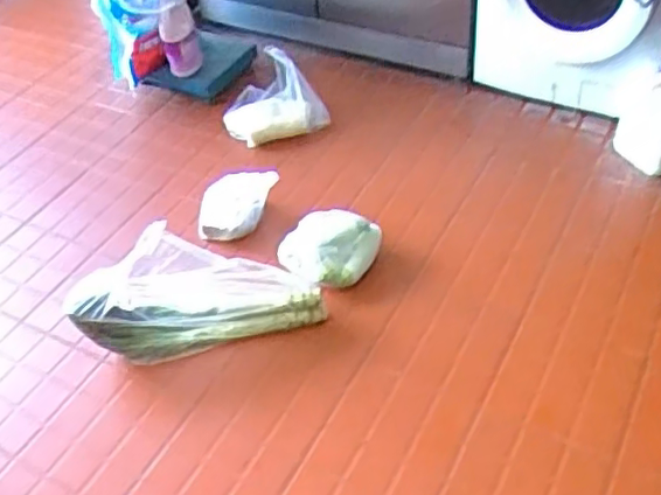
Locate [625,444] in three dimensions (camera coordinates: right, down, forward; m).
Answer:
(0.614, 0.410, 1.468)

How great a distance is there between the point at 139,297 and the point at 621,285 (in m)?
1.158

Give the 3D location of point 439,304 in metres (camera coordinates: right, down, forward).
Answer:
(0.276, 0.143, 1.783)

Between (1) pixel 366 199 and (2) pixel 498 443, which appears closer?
(2) pixel 498 443

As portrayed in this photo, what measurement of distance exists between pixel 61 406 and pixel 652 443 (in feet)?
4.345

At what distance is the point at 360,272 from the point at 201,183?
527mm

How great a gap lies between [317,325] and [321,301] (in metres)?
0.058

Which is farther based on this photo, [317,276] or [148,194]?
[148,194]

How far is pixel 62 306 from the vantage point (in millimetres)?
1772

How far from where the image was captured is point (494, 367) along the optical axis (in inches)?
64.37

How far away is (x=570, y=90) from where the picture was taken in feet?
6.990

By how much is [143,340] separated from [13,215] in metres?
0.934

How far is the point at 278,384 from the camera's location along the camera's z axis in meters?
1.659

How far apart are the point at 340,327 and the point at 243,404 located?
0.300 metres

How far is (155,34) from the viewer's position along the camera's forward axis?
225.4 cm

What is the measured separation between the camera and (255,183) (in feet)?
6.375

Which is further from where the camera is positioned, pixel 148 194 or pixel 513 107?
pixel 513 107

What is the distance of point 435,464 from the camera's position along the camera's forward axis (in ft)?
4.898

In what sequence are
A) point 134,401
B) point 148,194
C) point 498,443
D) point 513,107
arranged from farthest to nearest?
point 513,107
point 148,194
point 134,401
point 498,443

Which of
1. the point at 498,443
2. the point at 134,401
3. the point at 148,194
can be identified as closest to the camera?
the point at 498,443

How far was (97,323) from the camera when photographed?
160.3 centimetres

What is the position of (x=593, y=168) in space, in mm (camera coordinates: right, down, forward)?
(753, -225, 2015)

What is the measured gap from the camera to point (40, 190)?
2.310 meters
